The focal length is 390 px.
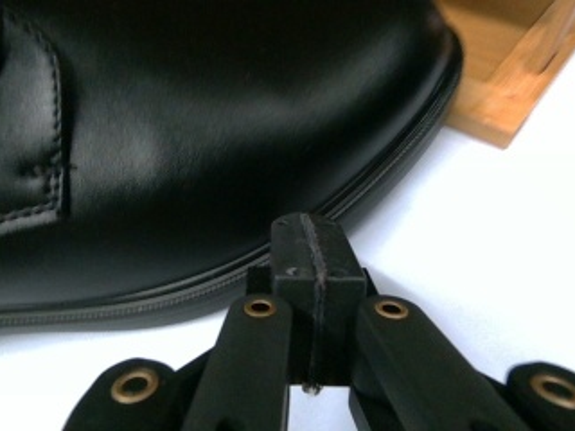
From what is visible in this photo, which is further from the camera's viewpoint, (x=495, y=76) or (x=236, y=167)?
(x=495, y=76)

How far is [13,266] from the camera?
0.11m

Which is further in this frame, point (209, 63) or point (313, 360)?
point (209, 63)

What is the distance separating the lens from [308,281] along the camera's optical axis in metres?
0.08

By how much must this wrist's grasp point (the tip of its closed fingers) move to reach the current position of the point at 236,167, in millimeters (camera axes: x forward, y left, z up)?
(5, 17, 23)

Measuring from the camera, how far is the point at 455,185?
0.494 feet

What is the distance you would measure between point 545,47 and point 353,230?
10.5cm

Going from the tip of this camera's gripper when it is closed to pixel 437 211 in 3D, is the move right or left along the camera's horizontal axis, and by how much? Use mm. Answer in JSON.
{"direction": "right", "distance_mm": 53}

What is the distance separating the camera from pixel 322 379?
0.08 meters

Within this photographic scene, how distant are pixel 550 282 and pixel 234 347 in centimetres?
11.2

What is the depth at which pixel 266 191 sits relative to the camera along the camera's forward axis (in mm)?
101

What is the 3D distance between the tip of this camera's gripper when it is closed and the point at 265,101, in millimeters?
45

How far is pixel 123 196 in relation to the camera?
11.0 centimetres

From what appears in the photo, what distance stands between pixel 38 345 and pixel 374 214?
0.431 feet

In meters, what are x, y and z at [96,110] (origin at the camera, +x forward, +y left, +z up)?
(0.110, 0.056, 0.031)

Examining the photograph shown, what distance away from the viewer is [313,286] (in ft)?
0.25

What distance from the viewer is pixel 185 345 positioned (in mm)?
111

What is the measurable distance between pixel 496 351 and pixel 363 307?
0.07 m

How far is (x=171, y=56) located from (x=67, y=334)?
0.10 m

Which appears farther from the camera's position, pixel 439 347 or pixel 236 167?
pixel 236 167

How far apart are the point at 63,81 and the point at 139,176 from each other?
0.113ft

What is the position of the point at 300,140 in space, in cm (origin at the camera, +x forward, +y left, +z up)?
(12.1, -0.4, 2.3)

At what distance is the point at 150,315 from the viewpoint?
107 millimetres

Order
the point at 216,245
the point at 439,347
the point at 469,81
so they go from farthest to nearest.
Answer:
the point at 469,81 > the point at 216,245 > the point at 439,347

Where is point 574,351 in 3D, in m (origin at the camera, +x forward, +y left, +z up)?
(0.118, -0.083, -0.039)

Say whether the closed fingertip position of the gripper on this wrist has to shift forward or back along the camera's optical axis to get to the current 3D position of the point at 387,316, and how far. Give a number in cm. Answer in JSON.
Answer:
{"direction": "back", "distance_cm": 4.2}

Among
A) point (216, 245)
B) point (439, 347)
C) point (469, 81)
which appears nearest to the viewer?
point (439, 347)
